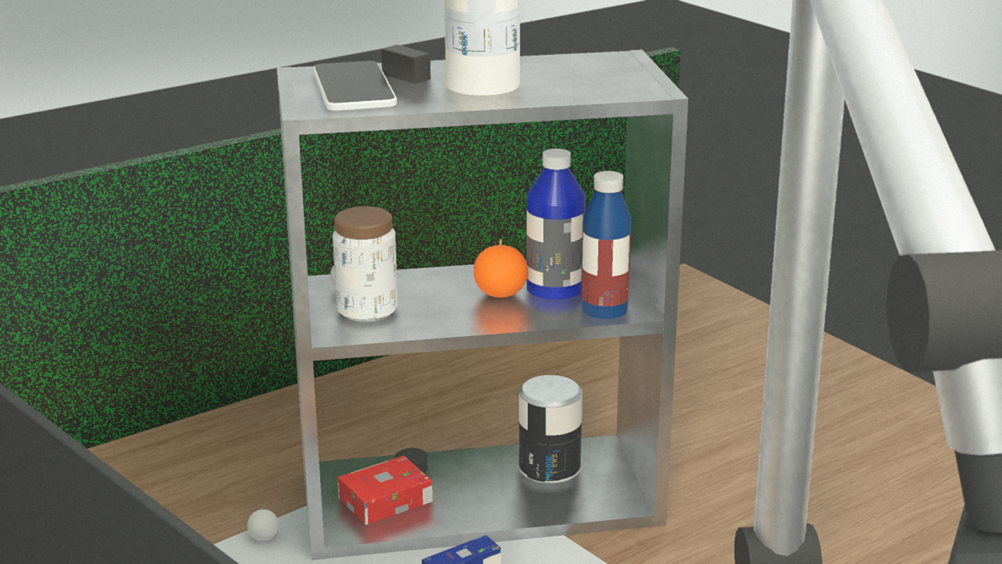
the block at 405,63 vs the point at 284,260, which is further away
point at 284,260
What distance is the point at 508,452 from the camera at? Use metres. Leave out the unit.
1.82
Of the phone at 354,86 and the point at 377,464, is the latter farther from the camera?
Yes
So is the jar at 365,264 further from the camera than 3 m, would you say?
No
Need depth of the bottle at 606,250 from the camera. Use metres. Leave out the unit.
1.56
